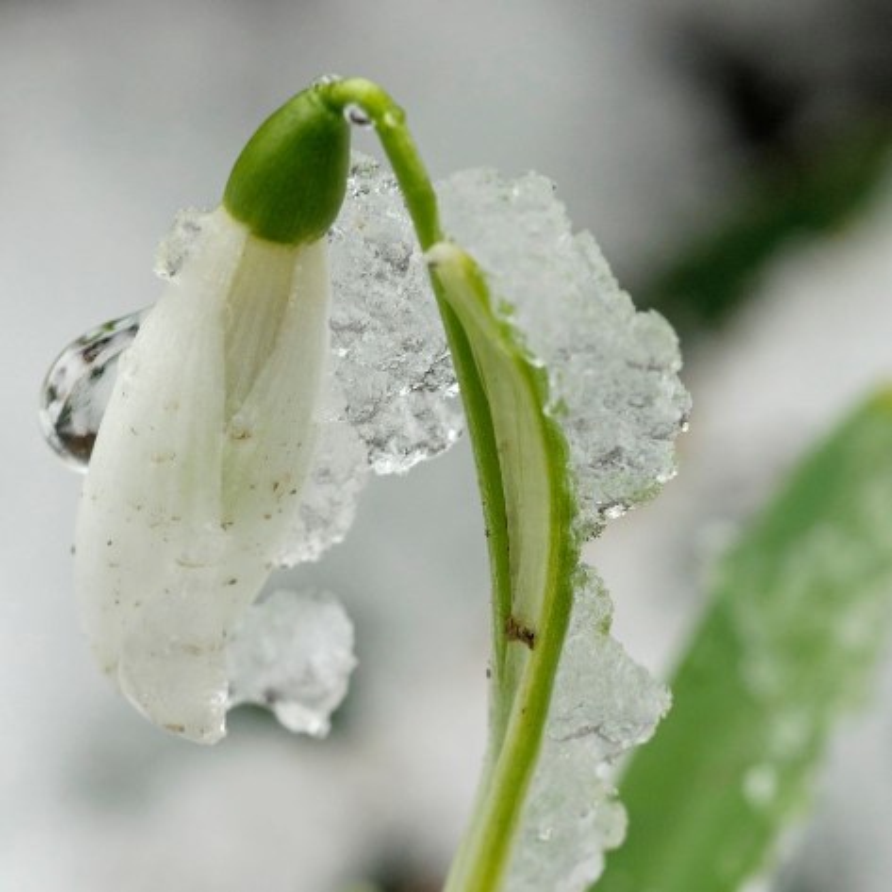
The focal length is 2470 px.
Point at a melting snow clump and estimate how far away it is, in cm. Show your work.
Location: (585, 753)
Edge pixels: (555, 889), (600, 583)
Size in the image = √((600 - 555)² + (889 - 583)²) = 309 px
True size ≈ 1.3 cm
Distance from the camera = focal length × true size / size in the image = 2470 × 1.3 / 309 = 10.4 cm
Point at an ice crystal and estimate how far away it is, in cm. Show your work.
Location: (576, 336)
Edge pixels: (485, 170), (655, 491)
Size in the image = √((655 - 485)² + (491 - 170)²) = 363 px
True size ≈ 1.3 cm
Distance from the camera = focal length × true size / size in the image = 2470 × 1.3 / 363 = 8.8 cm
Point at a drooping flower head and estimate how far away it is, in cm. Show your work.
Location: (212, 429)
Edge pixels: (138, 706), (313, 89)
Size in the image = √((313 - 138)² + (706 - 89)²) = 641 px
True size ≈ 2.4 cm
Distance from the camera = focal length × true size / size in the image = 2470 × 2.4 / 641 = 9.2 cm
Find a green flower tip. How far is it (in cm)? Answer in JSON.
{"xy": [293, 172], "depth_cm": 8.9}
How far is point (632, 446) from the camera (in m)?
0.092
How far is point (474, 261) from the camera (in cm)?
8.6
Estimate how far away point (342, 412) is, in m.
0.098
